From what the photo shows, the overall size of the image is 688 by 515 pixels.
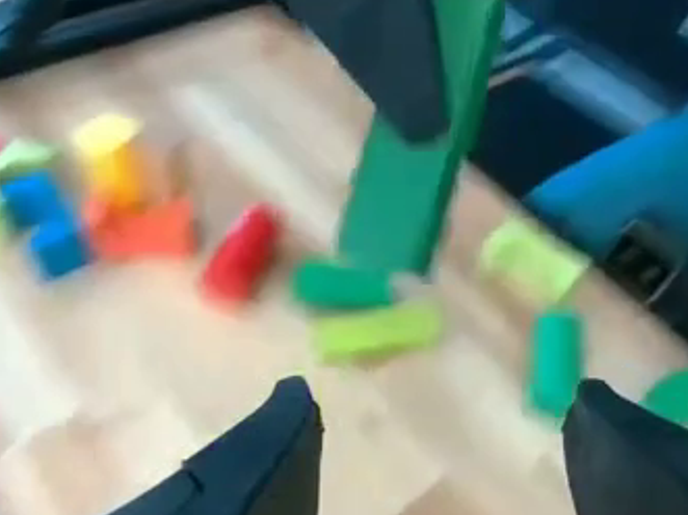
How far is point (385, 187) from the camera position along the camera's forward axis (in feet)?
0.540

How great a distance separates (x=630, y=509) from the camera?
79mm

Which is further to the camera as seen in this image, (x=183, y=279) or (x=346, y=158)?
(x=346, y=158)

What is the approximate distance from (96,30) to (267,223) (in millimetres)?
261

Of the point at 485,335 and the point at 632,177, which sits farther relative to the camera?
the point at 632,177

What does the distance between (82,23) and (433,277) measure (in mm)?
358

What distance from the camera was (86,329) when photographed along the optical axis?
0.393 metres

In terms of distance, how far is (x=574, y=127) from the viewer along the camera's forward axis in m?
1.932

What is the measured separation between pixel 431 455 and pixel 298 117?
29.6cm

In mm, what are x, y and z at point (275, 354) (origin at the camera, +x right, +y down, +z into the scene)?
(-39, 57, 393)

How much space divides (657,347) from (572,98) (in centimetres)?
177.3

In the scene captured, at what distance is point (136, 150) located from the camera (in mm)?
418

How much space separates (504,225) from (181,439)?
0.239 metres

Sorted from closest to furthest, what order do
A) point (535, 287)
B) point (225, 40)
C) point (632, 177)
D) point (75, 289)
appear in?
point (75, 289)
point (535, 287)
point (225, 40)
point (632, 177)

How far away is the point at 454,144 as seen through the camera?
0.519 feet

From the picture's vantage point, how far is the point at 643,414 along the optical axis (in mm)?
88

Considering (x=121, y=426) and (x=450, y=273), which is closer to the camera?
(x=121, y=426)

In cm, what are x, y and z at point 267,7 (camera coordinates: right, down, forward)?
(-7.0, -23.2, 64.5)

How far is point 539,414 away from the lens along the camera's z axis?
37.4 cm

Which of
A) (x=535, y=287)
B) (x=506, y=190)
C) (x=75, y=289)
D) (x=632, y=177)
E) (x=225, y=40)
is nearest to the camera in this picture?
(x=75, y=289)

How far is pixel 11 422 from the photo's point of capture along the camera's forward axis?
35.1 centimetres

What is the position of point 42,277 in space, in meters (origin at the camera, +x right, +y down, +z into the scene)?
(-0.178, 0.012, 0.408)

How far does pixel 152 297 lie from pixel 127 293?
0.050 feet
